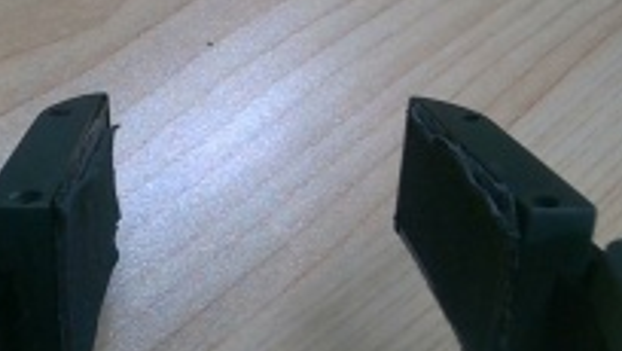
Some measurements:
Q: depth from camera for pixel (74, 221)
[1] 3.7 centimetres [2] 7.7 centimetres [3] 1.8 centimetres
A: [2] 7.7 centimetres
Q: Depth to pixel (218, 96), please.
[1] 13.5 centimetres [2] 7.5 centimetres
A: [1] 13.5 centimetres
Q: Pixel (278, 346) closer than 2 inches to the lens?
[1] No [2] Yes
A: [1] No
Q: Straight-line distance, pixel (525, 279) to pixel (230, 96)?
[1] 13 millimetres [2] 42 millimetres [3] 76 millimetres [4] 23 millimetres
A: [3] 76 millimetres
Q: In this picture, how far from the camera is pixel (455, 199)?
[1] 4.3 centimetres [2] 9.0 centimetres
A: [2] 9.0 centimetres
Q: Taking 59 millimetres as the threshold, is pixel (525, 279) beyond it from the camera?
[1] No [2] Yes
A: [2] Yes
